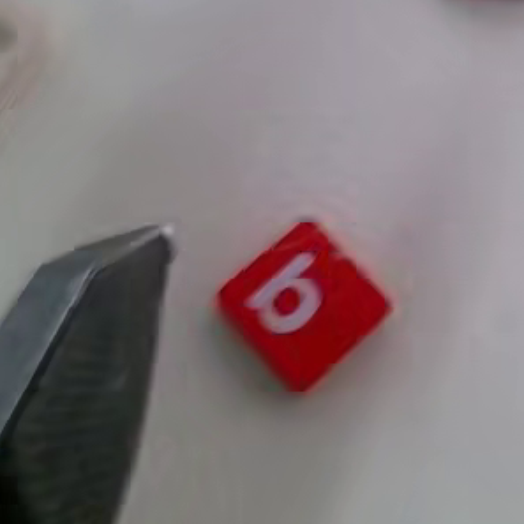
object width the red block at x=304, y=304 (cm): 3
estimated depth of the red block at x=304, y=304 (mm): 166
